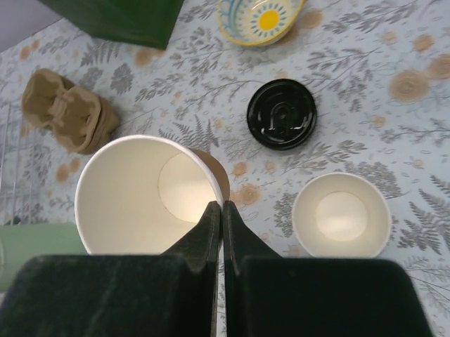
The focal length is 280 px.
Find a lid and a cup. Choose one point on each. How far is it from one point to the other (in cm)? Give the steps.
Lid: pixel (282, 112), depth: about 36.5 cm
Cup: pixel (341, 214), depth: about 33.6 cm
Offset across the image: about 14.6 cm
Depth offset = 36.5 - 33.6 = 2.9 cm
Distance = sqrt(offset across the image^2 + depth offset^2) = sqrt(14.6^2 + 2.9^2) = 14.9 cm
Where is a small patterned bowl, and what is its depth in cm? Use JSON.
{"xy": [250, 22], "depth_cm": 41.2}
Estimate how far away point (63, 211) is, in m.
0.546
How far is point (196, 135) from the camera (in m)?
0.441
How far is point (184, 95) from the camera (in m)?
0.461
